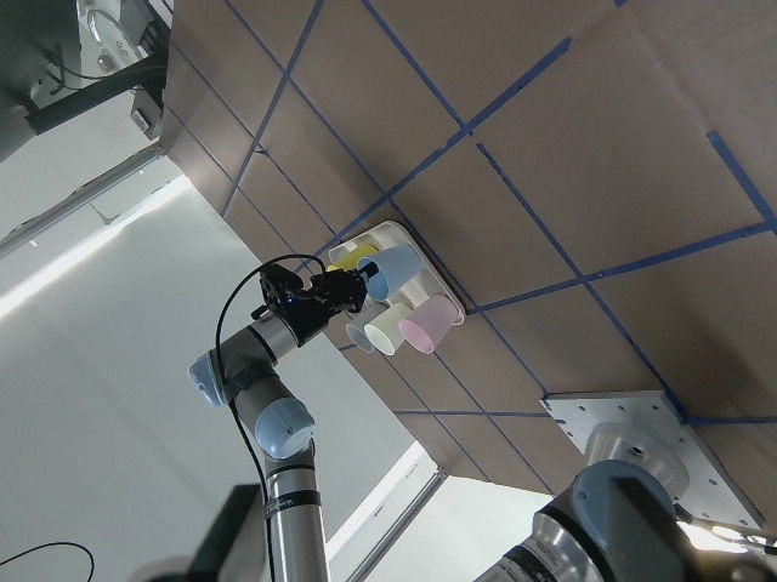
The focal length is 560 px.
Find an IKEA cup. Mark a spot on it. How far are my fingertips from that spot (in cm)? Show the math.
Where the fingertips would meet: at (432, 494), depth ≈ 16.0 cm
IKEA cup: at (425, 327), depth ≈ 92.7 cm
Forward = object depth - fingertip depth = 92.7 - 16.0 = 76.7 cm
Right of the fingertips ≈ 4.5 cm
Down from the fingertips ≈ 0.3 cm
Distance = √(forward² + right² + down²) = √(76.7² + 4.5² + 0.3²) = 76.8 cm
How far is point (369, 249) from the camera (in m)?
1.020
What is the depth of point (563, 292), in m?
0.757
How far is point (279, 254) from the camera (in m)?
1.387
